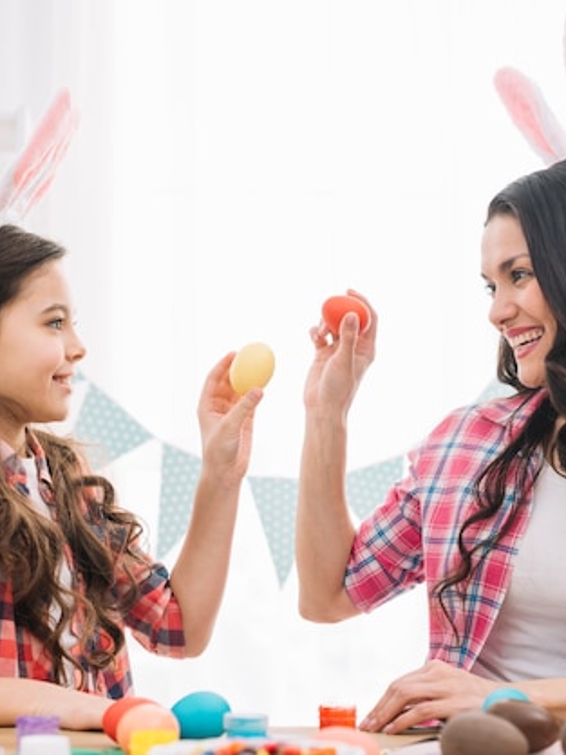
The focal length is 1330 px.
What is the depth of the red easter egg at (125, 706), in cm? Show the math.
Edges: (105, 734), (144, 697)
Physical size ≈ 4.7 cm
Size in the image = sqrt((144 - 105)^2 + (734 - 697)^2) = 54 px
Depth = focal length * physical size / size in the image = 1330 * 4.7 / 54 = 115.8 cm
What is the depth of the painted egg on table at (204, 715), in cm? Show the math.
Edges: (171, 710), (230, 710)
Physical size ≈ 5.2 cm
Size in the image = 230 - 171 = 59 px
Depth = focal length * physical size / size in the image = 1330 * 5.2 / 59 = 117.2 cm
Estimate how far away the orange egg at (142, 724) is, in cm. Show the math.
Edges: (116, 736), (178, 721)
Physical size ≈ 5.5 cm
Size in the image = sqrt((178 - 116)^2 + (736 - 721)^2) = 64 px
Depth = focal length * physical size / size in the image = 1330 * 5.5 / 64 = 114.3 cm
